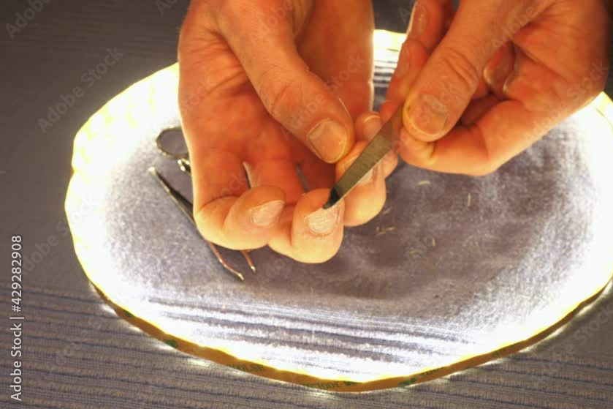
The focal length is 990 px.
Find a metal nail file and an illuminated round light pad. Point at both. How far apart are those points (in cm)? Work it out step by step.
Metal nail file: pixel (367, 159), depth ≈ 38.8 cm
Illuminated round light pad: pixel (381, 270), depth ≈ 47.8 cm
Difference across the image ≈ 5.0 cm
Depth difference = 47.8 - 38.8 = 9.0 cm
Straight-line distance = √(difference across the image² + depth difference²) = √(5.0² + 9.0²) = 10.3 cm
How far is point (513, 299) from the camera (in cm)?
46.6
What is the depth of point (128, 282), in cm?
47.5
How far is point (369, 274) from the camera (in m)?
0.477
